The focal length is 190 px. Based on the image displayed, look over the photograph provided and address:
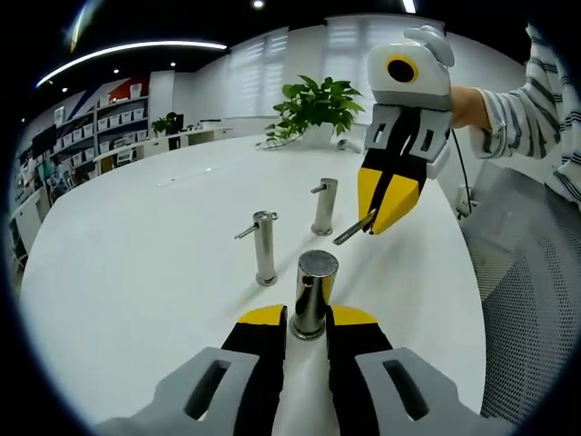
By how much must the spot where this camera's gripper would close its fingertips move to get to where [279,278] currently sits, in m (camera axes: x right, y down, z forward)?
(-0.025, -0.009, 0.049)

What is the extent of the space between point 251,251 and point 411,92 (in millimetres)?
217

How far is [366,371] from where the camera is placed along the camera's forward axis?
0.156ft

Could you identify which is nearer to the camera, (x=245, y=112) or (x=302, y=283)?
(x=302, y=283)

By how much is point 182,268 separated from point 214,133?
10.390 ft

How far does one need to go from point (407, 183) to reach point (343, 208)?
0.592 feet

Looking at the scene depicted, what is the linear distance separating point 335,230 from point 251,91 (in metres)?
3.69

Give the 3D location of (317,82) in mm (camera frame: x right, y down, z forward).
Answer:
(189, -2009, 2224)

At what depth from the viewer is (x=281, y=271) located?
6.79 inches

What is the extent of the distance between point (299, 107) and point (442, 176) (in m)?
2.10

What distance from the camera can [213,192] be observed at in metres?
0.32

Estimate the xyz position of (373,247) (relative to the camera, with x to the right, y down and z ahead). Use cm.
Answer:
(8.2, 2.9, 21.4)

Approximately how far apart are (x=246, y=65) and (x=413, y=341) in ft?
13.75

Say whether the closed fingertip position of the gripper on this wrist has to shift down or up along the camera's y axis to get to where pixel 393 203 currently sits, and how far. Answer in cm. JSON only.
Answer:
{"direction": "up", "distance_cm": 7.1}

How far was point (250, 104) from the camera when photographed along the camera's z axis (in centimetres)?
296.8

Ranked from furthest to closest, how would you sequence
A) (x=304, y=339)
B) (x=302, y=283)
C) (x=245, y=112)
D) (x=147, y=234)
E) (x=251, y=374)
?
1. (x=245, y=112)
2. (x=147, y=234)
3. (x=304, y=339)
4. (x=302, y=283)
5. (x=251, y=374)

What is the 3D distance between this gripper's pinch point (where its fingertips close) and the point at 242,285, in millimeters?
66

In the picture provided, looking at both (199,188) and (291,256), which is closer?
(291,256)

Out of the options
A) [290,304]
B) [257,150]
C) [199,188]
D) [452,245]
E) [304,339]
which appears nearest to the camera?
[304,339]

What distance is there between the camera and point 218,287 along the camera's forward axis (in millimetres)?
145

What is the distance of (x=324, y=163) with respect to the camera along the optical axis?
0.58 meters

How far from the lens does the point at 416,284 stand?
0.16 metres

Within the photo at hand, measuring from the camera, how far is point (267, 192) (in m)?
0.33

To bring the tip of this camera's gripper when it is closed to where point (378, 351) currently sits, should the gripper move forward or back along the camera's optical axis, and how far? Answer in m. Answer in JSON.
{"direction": "back", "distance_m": 0.057}

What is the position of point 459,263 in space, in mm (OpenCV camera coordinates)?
(208, 55, 191)

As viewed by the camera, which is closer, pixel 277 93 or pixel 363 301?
pixel 363 301

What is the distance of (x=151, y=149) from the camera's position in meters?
1.85
